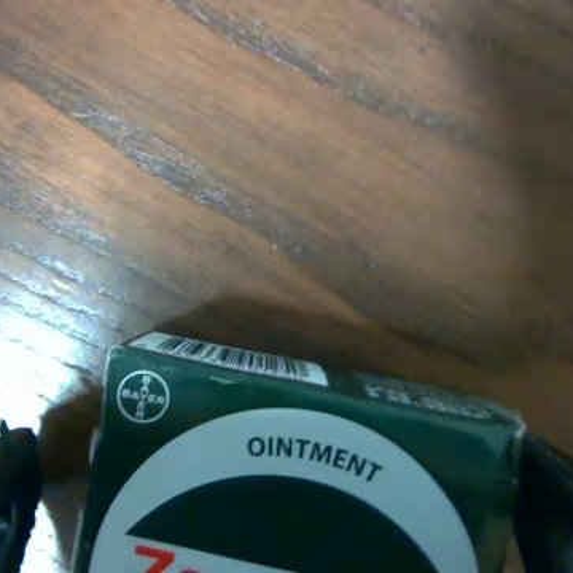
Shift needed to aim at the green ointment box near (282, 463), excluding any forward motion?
right by 0.2cm, up by 1.8cm
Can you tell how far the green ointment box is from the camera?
about 7.3cm
